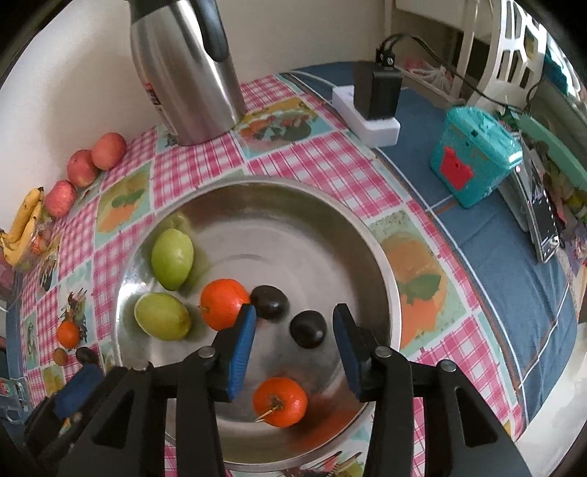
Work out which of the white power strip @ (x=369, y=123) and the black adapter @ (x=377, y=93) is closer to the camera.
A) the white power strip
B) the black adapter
B
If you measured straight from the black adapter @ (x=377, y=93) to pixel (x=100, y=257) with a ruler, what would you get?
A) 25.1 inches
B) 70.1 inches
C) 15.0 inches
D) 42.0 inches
C
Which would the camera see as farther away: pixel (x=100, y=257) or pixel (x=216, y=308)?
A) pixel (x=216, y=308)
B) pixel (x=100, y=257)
B
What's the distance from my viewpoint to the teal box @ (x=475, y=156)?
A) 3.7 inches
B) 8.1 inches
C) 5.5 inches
C
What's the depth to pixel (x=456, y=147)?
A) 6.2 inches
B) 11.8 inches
A
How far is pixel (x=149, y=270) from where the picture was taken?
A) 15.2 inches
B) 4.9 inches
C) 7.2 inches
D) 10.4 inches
C
